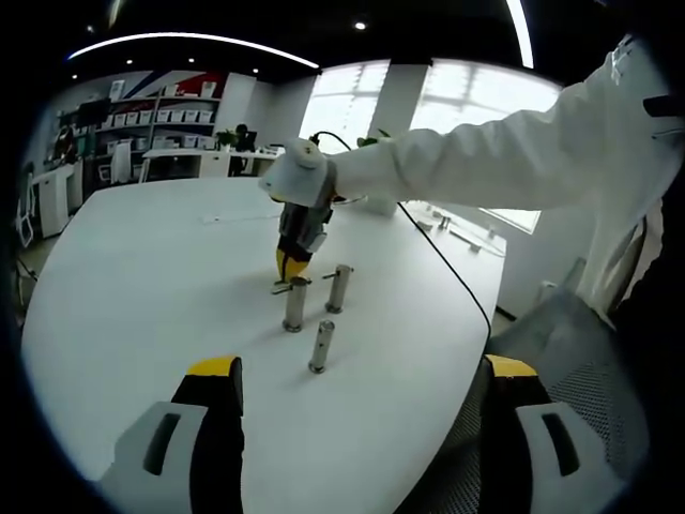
Please tell me the depth of the surface at 179,174 as seen from the camera. Report lengths in cm.

~286.8 centimetres.

The surface at 537,244 — depth? Report lengths in cm.

~175.4 centimetres.

Could you check which is nearer to the camera, the surface at 313,392 or the surface at 247,331?

The surface at 313,392.

Tell me the distance from the viewpoint to the surface at 225,250. Report lengths in cm.

~36.3 centimetres.

is the surface at 321,275 further away than 90 centimetres from cam
Write 1 for yes and 0 for no.

0

From this vantage point, how far off is the surface at 199,124? Report lengths in cm.

~333.8 centimetres.

